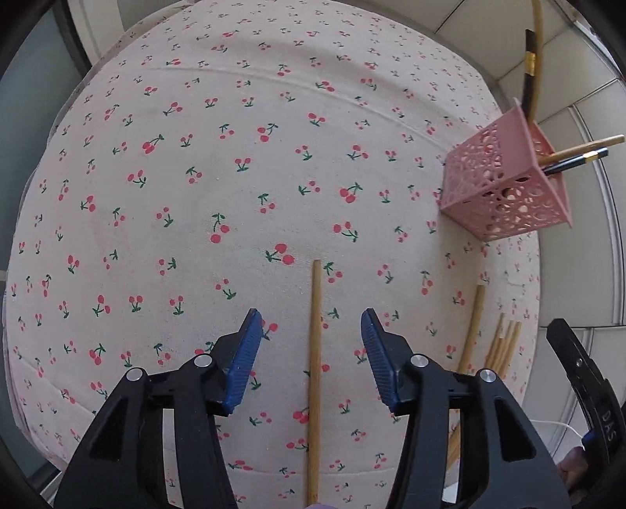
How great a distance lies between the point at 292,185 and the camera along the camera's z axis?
0.504ft

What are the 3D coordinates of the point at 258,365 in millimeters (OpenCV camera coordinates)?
(-33, 66, 133)

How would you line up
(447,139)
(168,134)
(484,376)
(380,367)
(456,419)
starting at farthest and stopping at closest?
1. (447,139)
2. (456,419)
3. (168,134)
4. (380,367)
5. (484,376)

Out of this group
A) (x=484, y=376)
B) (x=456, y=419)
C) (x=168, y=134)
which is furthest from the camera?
(x=456, y=419)

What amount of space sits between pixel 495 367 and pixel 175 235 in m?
0.312

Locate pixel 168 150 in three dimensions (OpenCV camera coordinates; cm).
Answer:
(-10.1, -7.4, 13.6)

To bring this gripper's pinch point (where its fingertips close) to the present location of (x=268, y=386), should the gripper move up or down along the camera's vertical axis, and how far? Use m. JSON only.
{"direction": "down", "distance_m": 0.046}

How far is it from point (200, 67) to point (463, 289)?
30.6 cm

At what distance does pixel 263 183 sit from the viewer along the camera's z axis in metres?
0.149

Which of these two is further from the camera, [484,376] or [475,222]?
[475,222]

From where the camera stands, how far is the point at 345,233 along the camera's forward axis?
158 millimetres

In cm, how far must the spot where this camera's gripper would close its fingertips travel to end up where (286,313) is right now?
1.9

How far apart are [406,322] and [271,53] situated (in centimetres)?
26.1

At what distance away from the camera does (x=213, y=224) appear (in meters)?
0.138

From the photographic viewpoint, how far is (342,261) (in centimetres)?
15.5

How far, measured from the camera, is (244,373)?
8.3 cm

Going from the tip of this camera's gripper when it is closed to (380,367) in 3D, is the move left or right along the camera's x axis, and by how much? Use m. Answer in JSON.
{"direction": "right", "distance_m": 0.026}

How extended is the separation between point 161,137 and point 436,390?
0.692ft

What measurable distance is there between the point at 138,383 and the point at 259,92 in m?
0.201

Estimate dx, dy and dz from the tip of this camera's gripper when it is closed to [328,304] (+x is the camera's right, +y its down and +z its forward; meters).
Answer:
(0.010, -0.005, 0.018)

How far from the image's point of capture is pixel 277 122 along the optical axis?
15.8 centimetres

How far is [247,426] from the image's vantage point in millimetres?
124

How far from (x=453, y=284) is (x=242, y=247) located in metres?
0.166

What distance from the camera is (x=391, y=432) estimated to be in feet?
0.479

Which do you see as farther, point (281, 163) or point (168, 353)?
point (281, 163)

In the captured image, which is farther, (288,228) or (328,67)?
(328,67)

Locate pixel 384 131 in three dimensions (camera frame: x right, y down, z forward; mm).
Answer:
(61, -106, 181)
